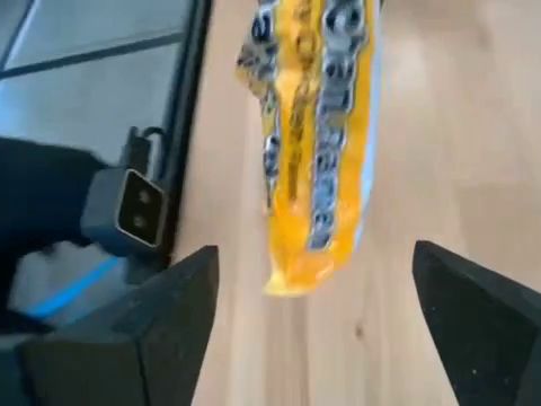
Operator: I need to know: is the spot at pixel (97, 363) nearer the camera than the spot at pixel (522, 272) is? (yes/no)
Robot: Yes
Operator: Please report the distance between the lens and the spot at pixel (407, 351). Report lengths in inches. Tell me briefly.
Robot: Roughly 7.7 inches from the viewpoint.
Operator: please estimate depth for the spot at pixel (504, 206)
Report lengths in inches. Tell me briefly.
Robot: About 8.3 inches.
